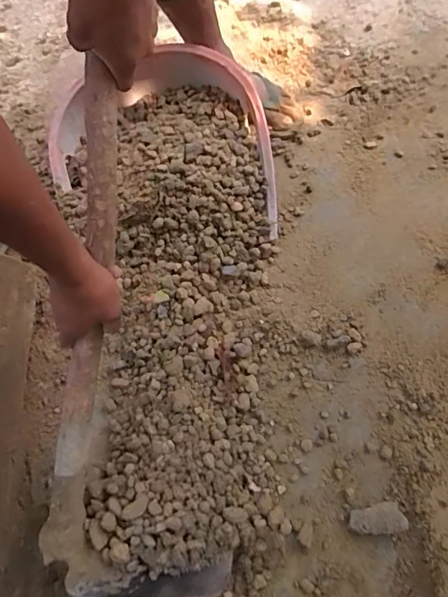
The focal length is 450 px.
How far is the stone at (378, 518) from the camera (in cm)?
69.4
